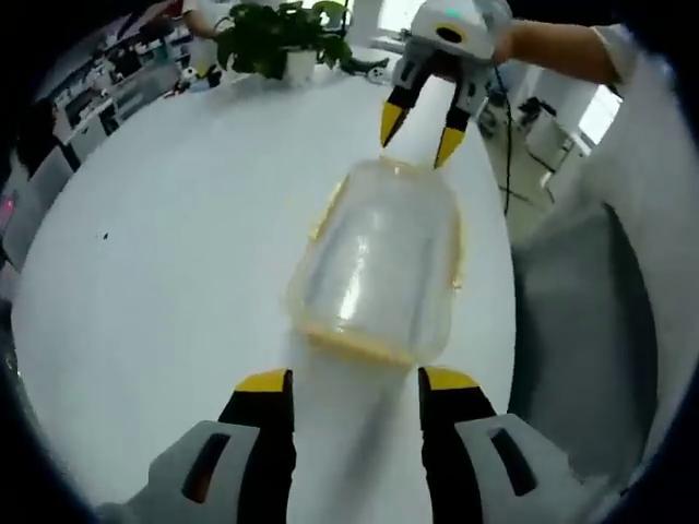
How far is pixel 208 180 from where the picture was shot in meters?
0.270

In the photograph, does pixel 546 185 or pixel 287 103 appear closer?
pixel 287 103

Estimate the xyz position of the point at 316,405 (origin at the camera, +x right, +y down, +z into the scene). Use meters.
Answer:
(-0.032, 0.118, 0.165)

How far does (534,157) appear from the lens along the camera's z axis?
2.451m

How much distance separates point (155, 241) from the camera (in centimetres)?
21.1

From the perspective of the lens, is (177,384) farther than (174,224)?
No

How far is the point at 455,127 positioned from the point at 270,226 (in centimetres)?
22.3

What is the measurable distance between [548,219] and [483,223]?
0.109 m

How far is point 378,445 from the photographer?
153 millimetres

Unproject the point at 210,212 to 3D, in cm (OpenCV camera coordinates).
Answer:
(-18.1, -6.3, 24.4)

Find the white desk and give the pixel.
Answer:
[142, 273]

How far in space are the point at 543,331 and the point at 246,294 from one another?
0.354m

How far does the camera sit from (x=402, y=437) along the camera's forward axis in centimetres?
15.9

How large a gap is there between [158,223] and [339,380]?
29.6 cm

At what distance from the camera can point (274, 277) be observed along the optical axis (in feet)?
0.710

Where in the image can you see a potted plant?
[286, 33]

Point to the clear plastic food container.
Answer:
[377, 262]

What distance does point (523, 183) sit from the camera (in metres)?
1.929

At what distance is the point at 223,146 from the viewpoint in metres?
0.313
